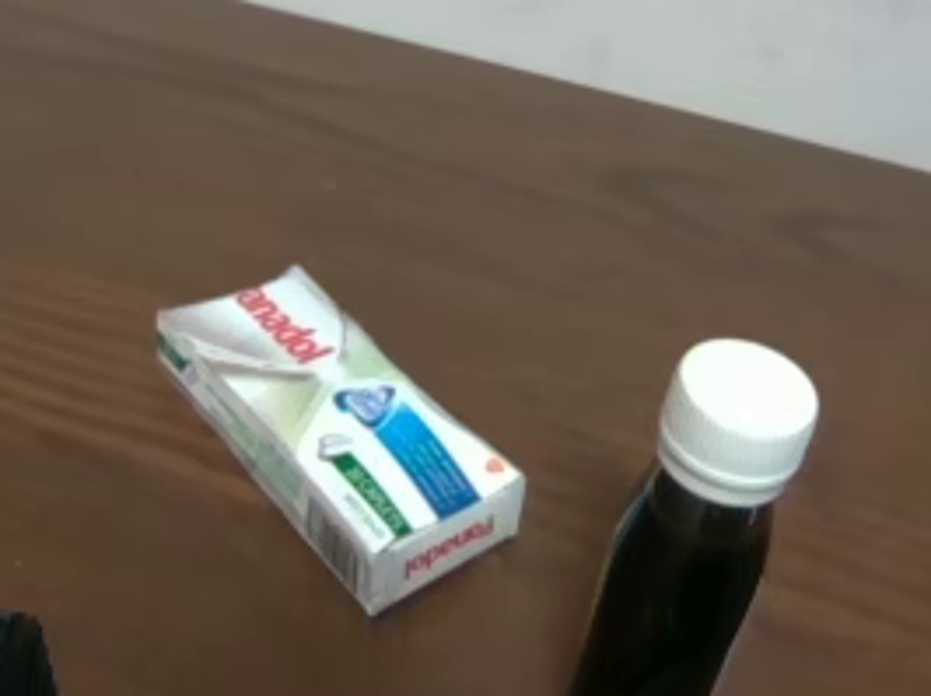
- To grasp the smooth white Panadol packet at <393, 487>, what opening width is needed?
- ~4.8cm
- need width of the white cap at <743, 396>
- ~2.8cm
- Tell me how far it is between the smooth white Panadol packet at <393, 487> and the white cap at <743, 396>.
- ~11.2cm
